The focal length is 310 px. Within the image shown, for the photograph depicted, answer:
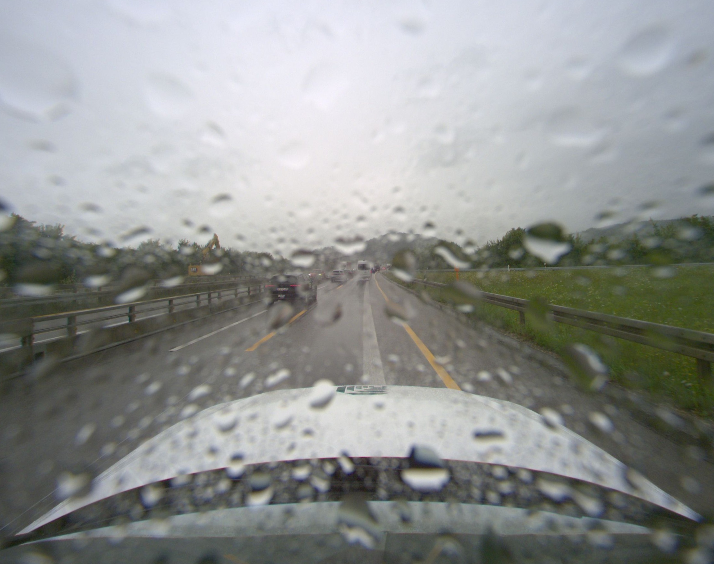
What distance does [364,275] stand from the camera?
39402 mm

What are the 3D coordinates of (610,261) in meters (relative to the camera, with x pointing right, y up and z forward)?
(30.40, 2.50, 37.37)

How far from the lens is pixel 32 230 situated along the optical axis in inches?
1397

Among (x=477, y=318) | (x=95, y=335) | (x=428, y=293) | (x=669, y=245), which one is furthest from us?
(x=669, y=245)

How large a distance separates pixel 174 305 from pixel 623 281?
20.0 meters

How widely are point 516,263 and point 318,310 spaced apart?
153 ft

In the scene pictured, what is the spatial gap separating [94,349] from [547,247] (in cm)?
5116

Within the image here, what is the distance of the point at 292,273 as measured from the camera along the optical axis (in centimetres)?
1309

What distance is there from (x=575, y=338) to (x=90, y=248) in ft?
194

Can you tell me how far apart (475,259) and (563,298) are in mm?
53881

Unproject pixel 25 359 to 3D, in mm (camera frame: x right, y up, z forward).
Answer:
(-5037, -1155, 4826)

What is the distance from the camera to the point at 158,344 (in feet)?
26.5

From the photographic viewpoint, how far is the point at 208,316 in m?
10.6

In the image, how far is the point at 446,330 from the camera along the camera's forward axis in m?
7.60

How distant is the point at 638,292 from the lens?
1225 centimetres

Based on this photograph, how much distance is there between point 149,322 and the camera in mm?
7963

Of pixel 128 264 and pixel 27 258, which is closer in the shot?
pixel 27 258

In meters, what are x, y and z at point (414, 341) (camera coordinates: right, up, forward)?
(1.20, -1.22, 6.56)

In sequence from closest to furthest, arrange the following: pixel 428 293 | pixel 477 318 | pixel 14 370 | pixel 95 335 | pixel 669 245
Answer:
pixel 14 370
pixel 95 335
pixel 477 318
pixel 428 293
pixel 669 245

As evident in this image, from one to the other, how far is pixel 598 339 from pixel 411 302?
333 inches

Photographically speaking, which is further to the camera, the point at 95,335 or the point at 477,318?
the point at 477,318

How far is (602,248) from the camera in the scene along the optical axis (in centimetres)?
3869

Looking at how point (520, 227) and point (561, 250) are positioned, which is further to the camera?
point (520, 227)
